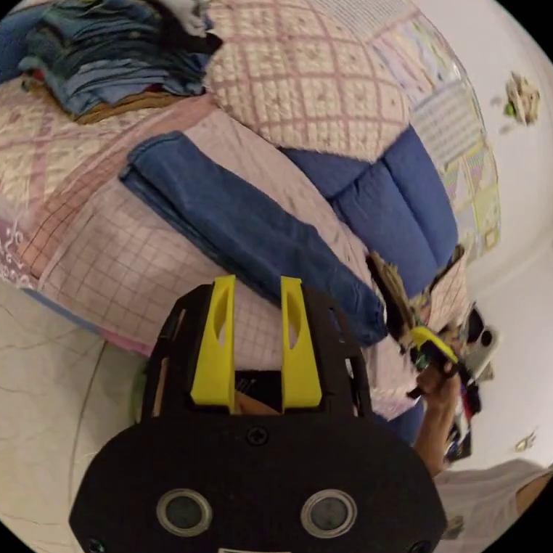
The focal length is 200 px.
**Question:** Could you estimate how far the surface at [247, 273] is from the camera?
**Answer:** 312 millimetres

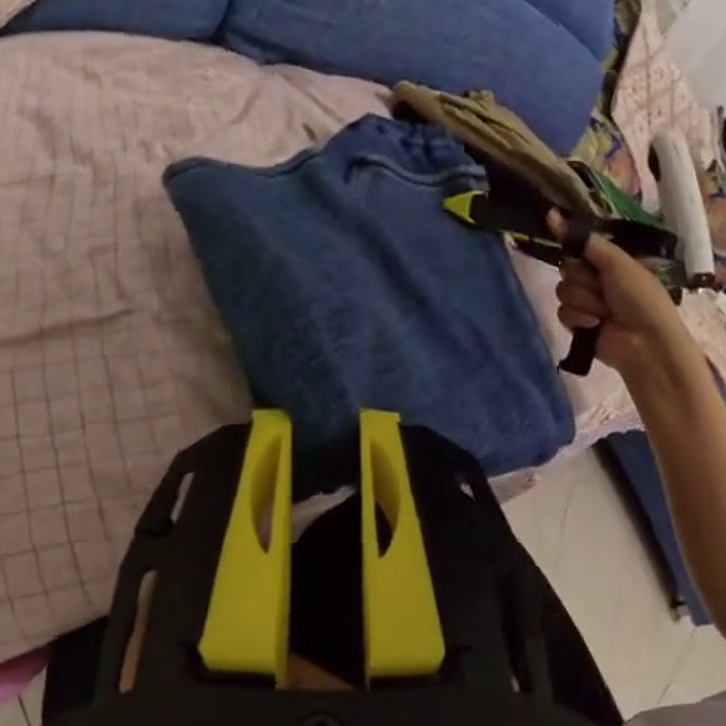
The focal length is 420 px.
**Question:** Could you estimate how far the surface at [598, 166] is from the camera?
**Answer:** 1199 millimetres

